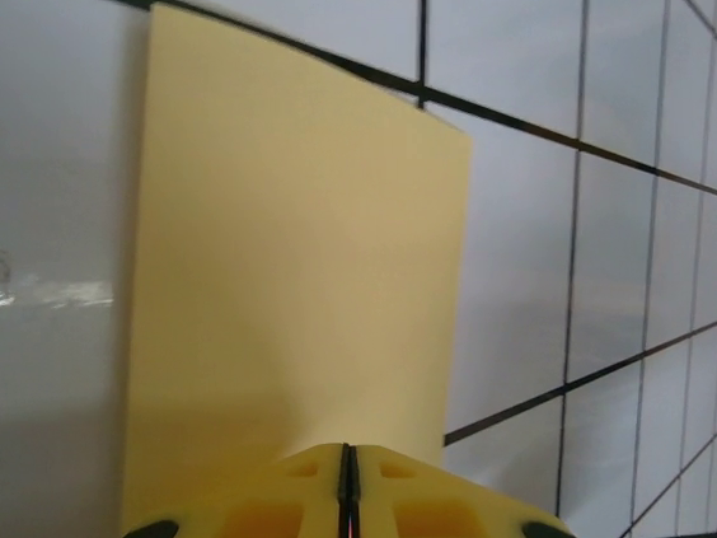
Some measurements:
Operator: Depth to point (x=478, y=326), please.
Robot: 0.162 metres.
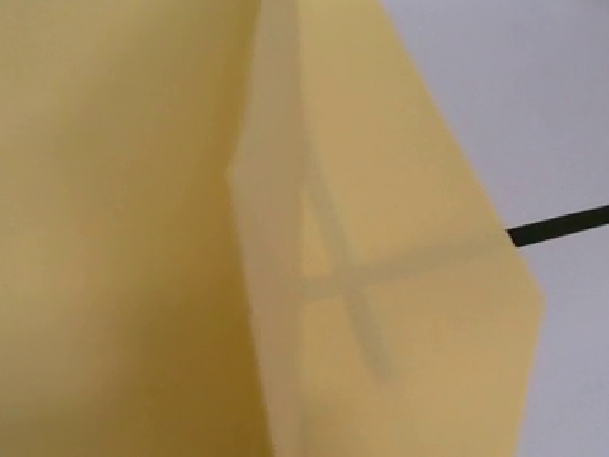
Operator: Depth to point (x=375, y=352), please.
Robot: 0.109 metres.
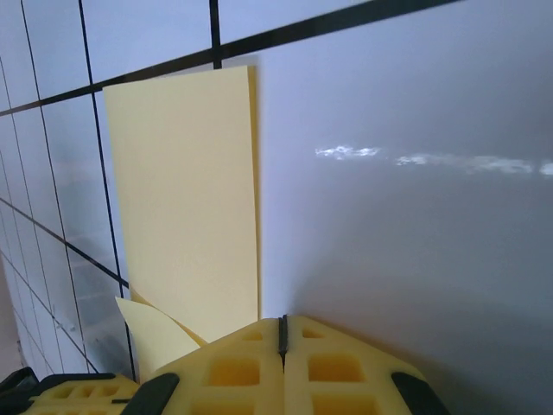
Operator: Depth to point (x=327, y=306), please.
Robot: 0.086 metres.
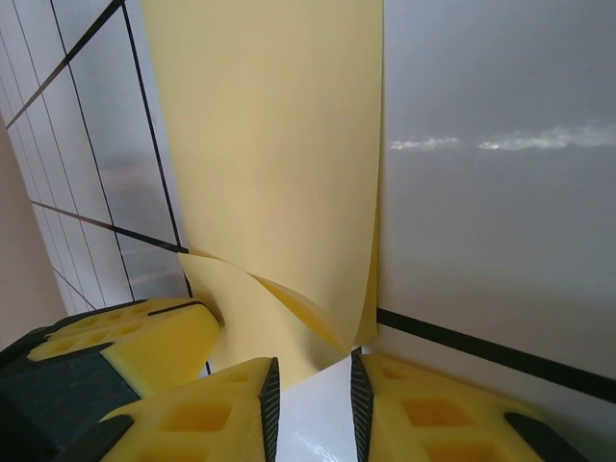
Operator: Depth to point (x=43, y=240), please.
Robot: 0.552 metres.
